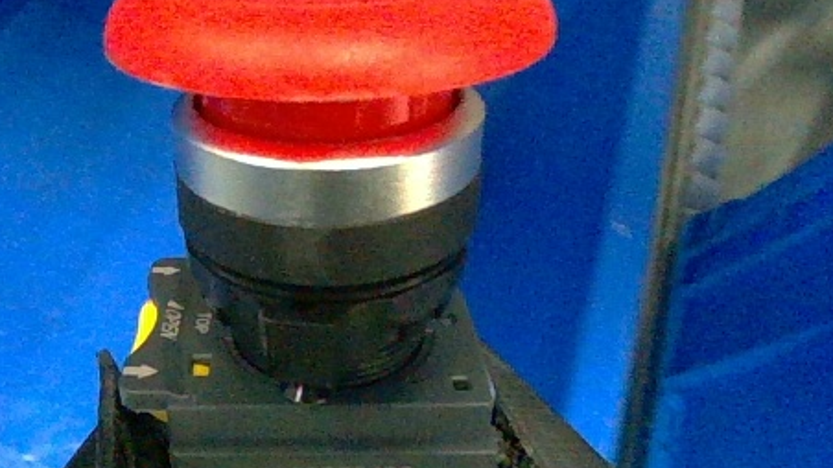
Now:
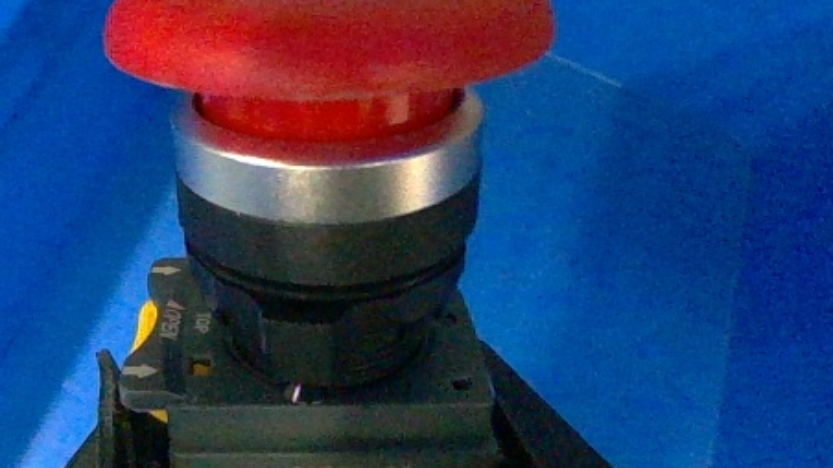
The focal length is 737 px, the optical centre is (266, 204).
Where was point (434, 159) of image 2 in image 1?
moved
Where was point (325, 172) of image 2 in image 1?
moved
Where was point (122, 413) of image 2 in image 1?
on the gripper
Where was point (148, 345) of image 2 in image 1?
on the gripper
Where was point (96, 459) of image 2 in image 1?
on the gripper
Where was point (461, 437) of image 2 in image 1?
on the gripper
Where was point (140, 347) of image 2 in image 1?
on the gripper
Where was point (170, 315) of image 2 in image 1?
on the gripper
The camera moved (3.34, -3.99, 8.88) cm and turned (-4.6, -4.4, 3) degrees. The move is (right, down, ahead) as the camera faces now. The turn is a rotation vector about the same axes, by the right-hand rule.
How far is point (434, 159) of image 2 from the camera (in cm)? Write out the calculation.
Match in image 1: it moved, so can't triangulate
Depth by eye ≈ 6.7 cm
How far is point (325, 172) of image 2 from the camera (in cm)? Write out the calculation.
Match in image 1: it moved, so can't triangulate
Depth by eye ≈ 6.5 cm
